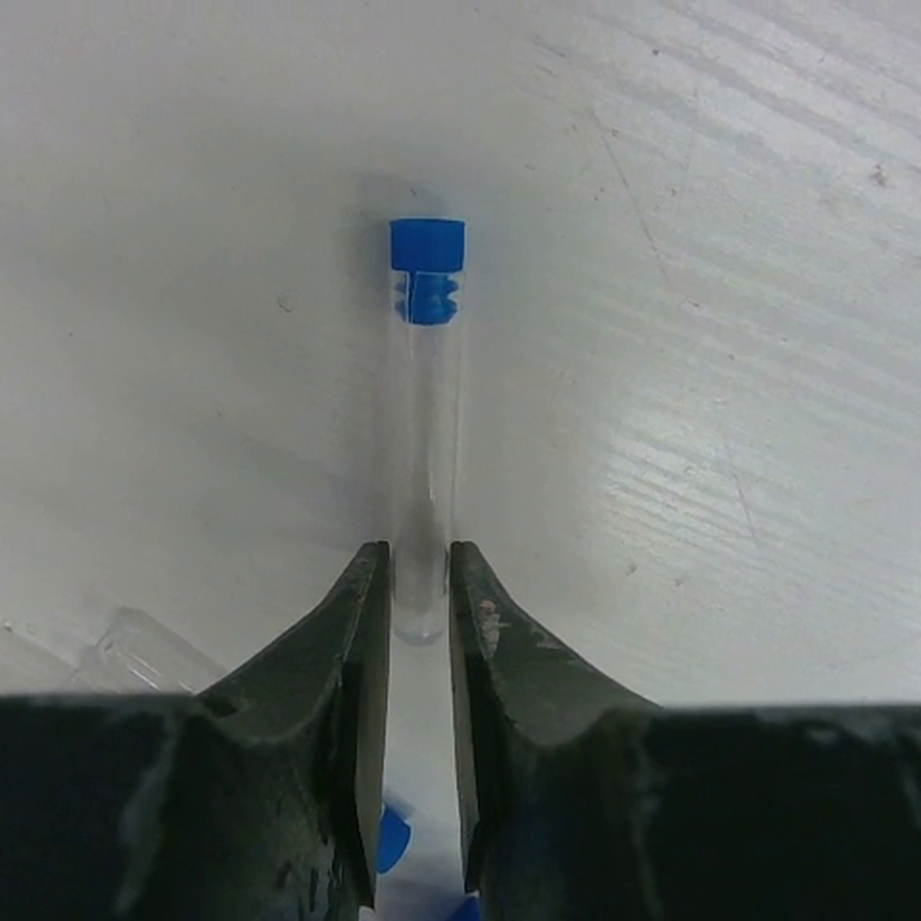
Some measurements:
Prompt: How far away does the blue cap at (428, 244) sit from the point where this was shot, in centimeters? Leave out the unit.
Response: 13

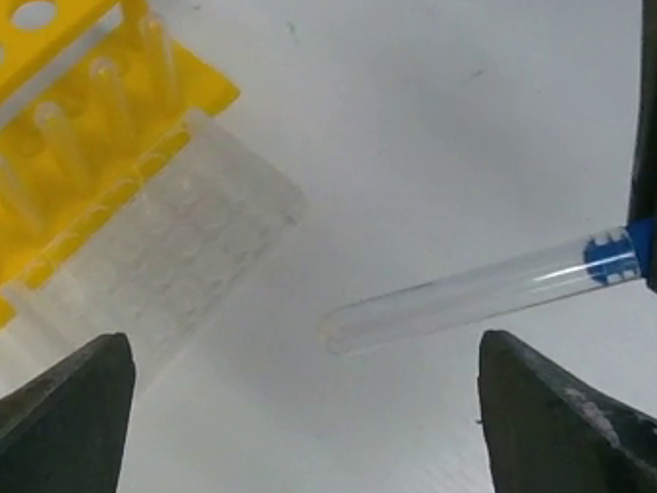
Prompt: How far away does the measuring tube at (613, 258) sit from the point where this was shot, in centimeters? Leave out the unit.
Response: 17

